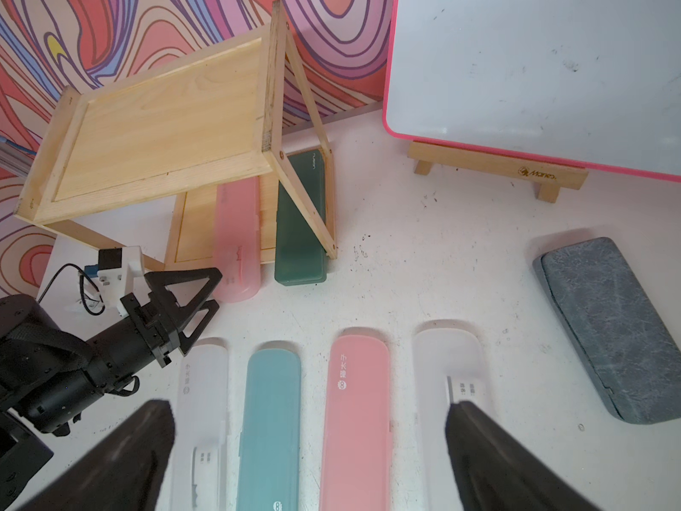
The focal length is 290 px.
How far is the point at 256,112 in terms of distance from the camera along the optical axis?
0.255 meters

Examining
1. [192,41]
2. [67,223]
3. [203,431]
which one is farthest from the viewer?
[192,41]

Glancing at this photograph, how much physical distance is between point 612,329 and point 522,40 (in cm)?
28.2

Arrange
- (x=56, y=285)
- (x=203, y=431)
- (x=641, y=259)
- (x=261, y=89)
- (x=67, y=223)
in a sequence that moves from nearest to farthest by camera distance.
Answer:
(x=261, y=89)
(x=67, y=223)
(x=641, y=259)
(x=203, y=431)
(x=56, y=285)

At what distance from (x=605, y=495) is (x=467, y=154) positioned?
34.7 cm

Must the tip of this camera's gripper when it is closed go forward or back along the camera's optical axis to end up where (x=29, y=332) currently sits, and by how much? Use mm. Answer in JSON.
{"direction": "forward", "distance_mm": 119}

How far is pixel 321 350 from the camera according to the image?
0.391 meters

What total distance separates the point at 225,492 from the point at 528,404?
37.5cm

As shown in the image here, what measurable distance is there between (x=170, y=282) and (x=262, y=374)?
167 mm

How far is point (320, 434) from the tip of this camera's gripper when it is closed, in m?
0.307

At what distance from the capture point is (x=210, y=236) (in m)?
0.469

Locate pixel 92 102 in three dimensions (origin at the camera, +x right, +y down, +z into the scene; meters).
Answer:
(-0.328, -0.189, 0.348)

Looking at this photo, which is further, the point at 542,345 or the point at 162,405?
the point at 542,345

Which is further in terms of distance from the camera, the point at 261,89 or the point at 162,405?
the point at 261,89

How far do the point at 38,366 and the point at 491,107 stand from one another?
1.710 feet

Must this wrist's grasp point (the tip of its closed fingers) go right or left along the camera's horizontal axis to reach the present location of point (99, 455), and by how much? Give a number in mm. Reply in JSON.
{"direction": "left", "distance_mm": 54}

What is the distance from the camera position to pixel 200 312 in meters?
0.412

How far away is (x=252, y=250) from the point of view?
0.425 m

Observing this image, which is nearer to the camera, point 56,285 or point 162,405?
point 162,405

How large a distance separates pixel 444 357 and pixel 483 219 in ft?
0.595

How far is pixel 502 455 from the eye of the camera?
2.67 inches

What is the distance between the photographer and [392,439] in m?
0.337

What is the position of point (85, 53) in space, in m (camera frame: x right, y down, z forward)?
(-0.416, -0.308, 0.426)

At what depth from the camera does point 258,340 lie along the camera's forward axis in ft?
1.358

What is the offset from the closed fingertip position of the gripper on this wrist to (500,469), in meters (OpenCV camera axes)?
(0.043, -0.007, -0.028)

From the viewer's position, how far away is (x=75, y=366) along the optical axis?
0.257m

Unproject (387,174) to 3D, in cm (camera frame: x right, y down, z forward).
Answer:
(7.2, -12.0, 46.3)
